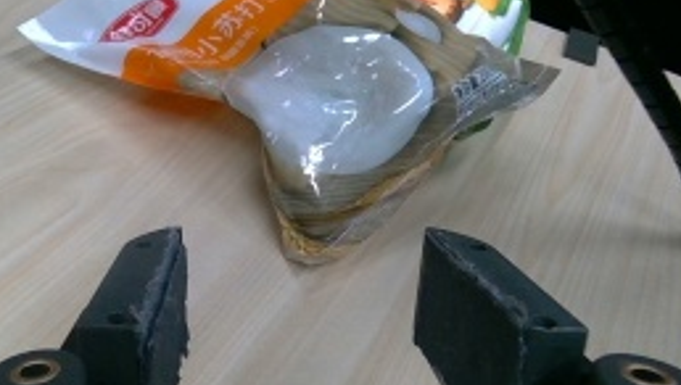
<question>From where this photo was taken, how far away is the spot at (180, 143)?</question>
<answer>roughly 25.6 centimeters</answer>
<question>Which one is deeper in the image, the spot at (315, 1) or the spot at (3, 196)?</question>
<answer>the spot at (315, 1)</answer>
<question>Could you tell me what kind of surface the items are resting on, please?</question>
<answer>A light wood-grain surface</answer>
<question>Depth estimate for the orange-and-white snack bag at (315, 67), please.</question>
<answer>roughly 25.8 centimeters</answer>
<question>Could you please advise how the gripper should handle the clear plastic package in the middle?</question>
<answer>Grip gently, avoiding tearing the plastic</answer>
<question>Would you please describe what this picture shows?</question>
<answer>Two dark gripper jaws face a clear plastic package with brownish, leaf-like contents, with an orange-and-white bag and a partly visible green-and-white package behind it on a light wood-grain surface.</answer>
